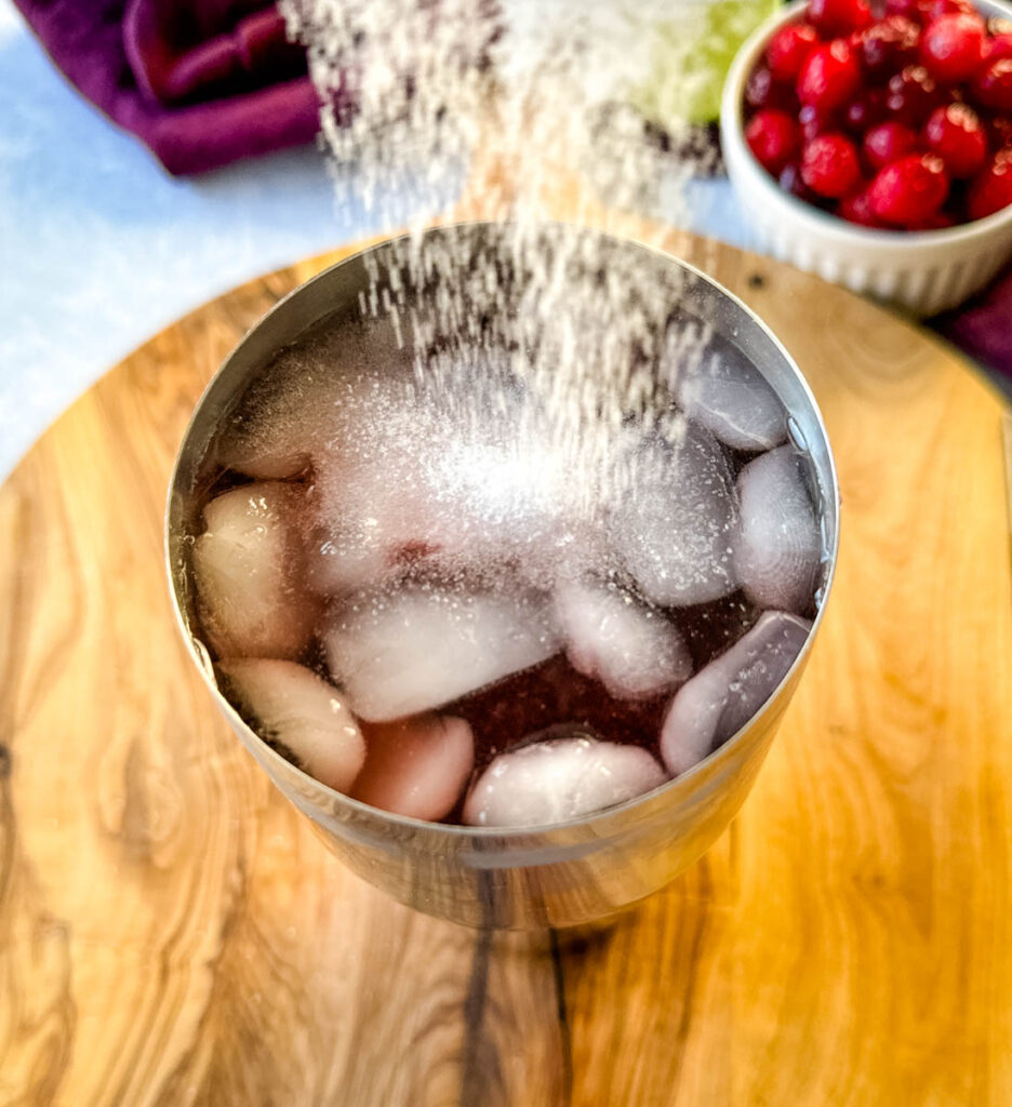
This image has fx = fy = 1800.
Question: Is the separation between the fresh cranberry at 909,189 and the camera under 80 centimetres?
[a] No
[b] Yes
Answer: b

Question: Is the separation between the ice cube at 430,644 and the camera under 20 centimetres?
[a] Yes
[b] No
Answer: b

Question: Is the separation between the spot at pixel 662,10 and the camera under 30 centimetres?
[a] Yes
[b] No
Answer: b

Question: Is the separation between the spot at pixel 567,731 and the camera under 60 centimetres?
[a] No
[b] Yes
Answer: b

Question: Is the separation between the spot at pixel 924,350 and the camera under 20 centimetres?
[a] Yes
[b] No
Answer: b

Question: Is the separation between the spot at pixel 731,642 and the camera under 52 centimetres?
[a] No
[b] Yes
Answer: b

